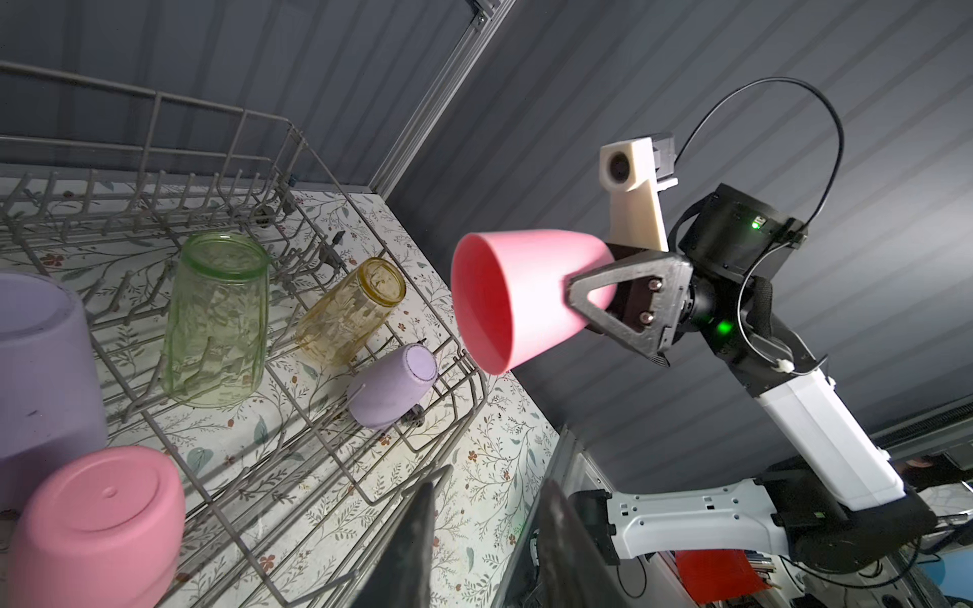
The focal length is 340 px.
The lilac cup located at (390, 385) width? Use inches. No need to be exact. Don't use digits.
Three inches.

Where along the depth axis is the lilac cup located at (390, 385), counting from the camera? Use inches. No need to be exact. Don't use digits.
Sixteen inches.

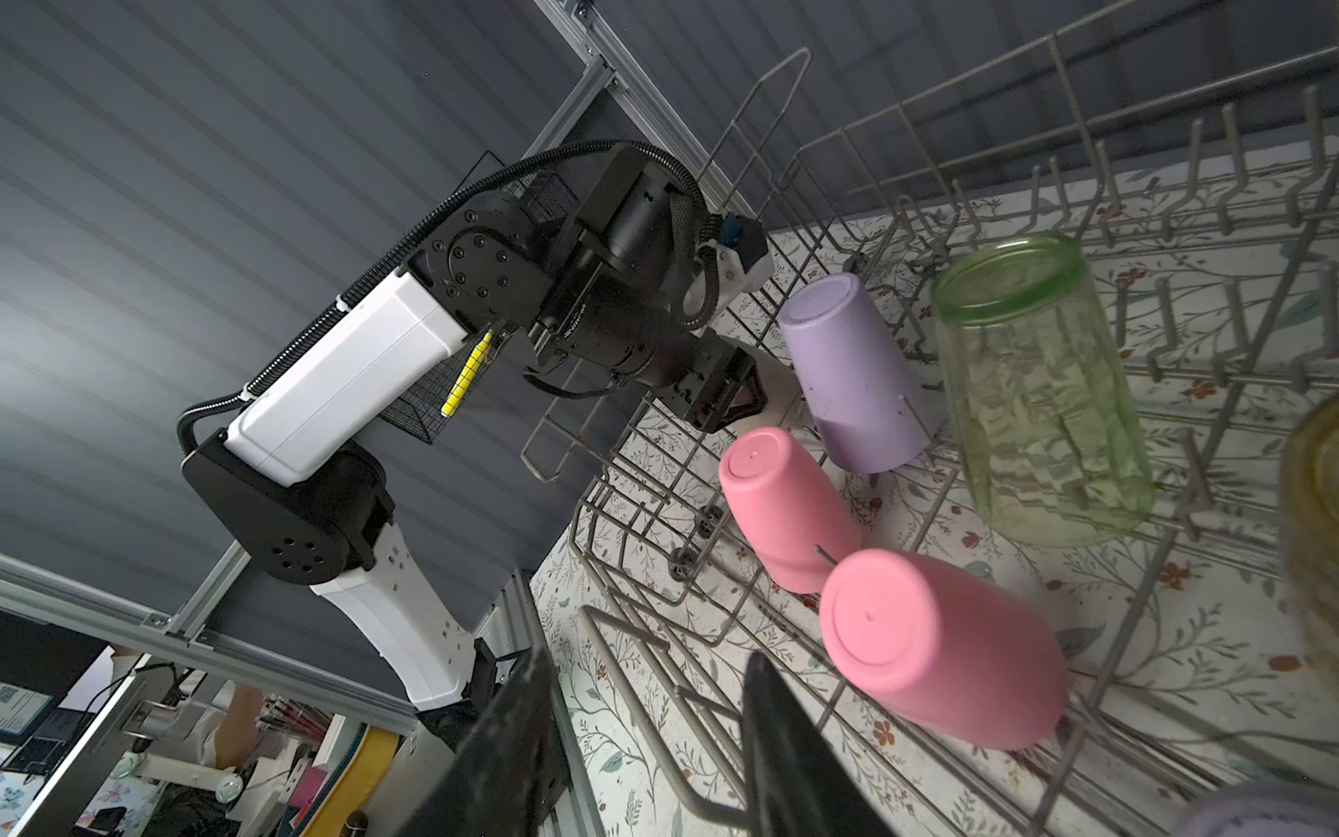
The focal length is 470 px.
The pink cup located at (936, 643) width? Use inches. No need to be exact. Don't use digits.
Three inches.

Where along the depth axis is the lilac plastic tumbler located at (862, 388), counting from the camera? Use inches. No need to be exact. Don't use digits.
Thirteen inches.

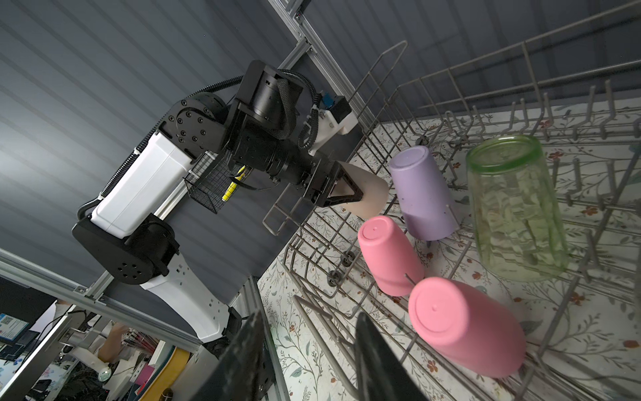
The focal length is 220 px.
Where along the depth axis is the lilac plastic tumbler located at (417, 177), counting from the camera? Use inches. No need to be exact. Don't use digits.
Thirteen inches.

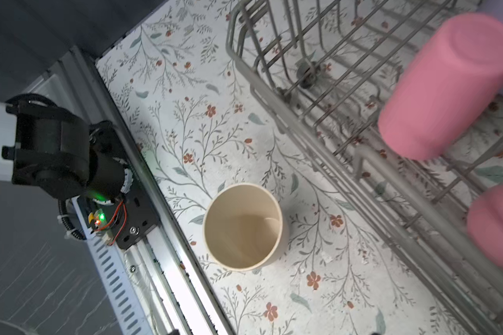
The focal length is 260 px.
Where along the depth axis is the pink plastic tumbler located at (456, 73), counting from the camera? Use inches. No need to be exact. Don't use digits.
Seven inches.

